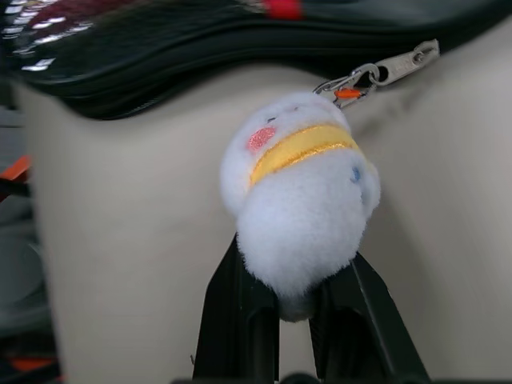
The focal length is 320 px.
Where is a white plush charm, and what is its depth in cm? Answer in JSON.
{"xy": [301, 187], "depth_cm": 6.4}
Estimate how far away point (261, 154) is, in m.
0.076
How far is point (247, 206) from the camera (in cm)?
7.0
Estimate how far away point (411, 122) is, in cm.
11.9
